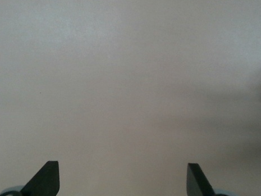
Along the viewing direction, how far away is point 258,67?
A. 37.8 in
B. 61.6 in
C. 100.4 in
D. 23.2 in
D
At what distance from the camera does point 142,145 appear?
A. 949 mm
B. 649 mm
B
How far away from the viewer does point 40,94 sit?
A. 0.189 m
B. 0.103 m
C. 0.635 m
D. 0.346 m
C
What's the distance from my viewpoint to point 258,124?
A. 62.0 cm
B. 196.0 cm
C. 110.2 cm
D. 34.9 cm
A
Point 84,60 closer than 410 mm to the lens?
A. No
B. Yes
A
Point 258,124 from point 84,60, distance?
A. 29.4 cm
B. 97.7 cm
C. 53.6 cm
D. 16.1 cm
C
